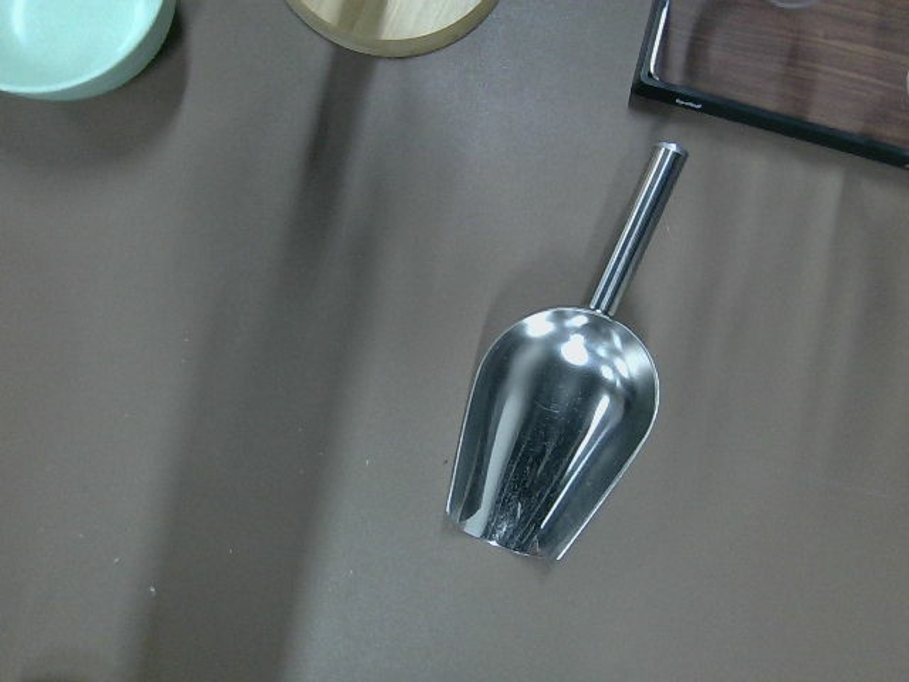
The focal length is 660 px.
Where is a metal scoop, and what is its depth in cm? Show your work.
Pixel: (560, 415)
Endpoints: (533, 314), (658, 392)
Size in the image = √((658 − 533)² + (392 − 314)²) = 147 px
Actual size ≈ 7.7 cm
Depth = focal length × actual size / size in the image = 660 × 7.7 / 147 = 34.6 cm
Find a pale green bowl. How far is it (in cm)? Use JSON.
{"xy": [64, 49], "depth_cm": 36.7}
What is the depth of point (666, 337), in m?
0.391
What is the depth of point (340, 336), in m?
0.382
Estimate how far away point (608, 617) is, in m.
0.386
